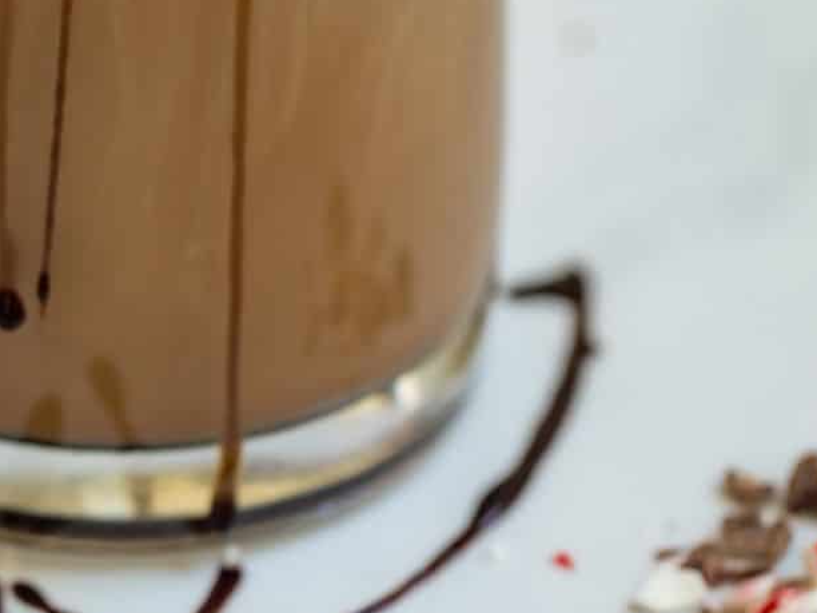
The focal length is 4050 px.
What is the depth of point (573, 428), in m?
0.481
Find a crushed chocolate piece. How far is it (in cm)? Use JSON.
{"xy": [740, 550], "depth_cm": 45.8}
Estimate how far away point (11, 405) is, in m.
0.450
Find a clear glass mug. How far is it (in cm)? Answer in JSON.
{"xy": [52, 111], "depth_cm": 42.8}
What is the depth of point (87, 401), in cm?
44.8
